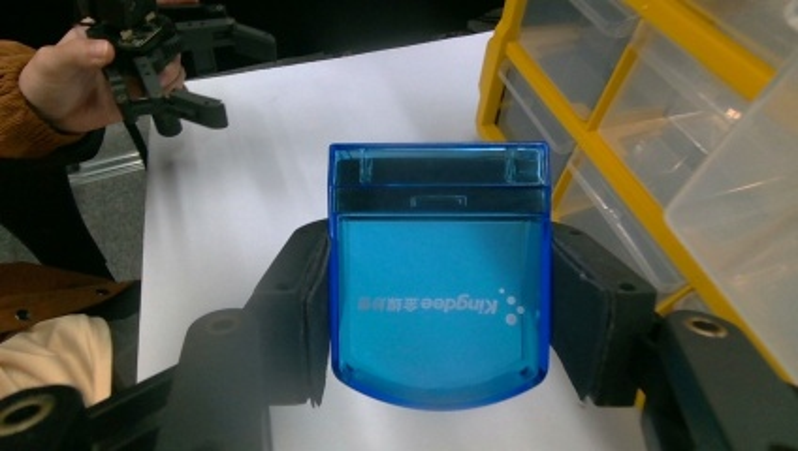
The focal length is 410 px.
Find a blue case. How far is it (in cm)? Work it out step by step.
Location: (441, 205)
Opposite edges: (440, 145), (440, 408)
Size in pixels = 408 - 145 = 263 px
True size ≈ 5.2 cm
Distance from the camera = focal length * true size / size in pixels = 410 * 5.2 / 263 = 8.1 cm
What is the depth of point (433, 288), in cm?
8.3
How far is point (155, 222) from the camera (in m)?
0.39
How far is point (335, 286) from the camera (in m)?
0.08
